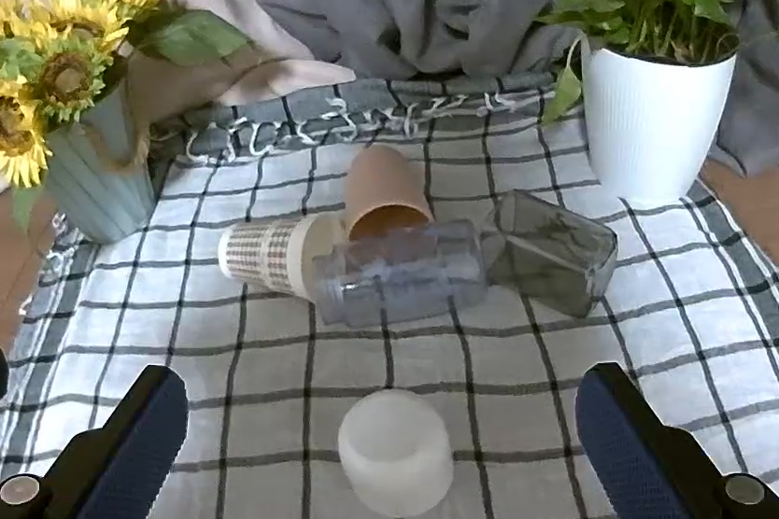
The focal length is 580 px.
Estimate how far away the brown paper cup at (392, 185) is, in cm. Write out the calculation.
True span: about 6.6 cm
Opposite edges: (344, 199), (420, 178)
Span in pixels = sqrt((420 - 344)^2 + (199 - 178)^2) = 79 px
Distance from the camera = focal length * true span / span in pixels = 580 * 6.6 / 79 = 48.5 cm
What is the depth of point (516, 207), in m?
0.43
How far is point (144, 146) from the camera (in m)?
0.54
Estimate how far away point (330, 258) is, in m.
0.42
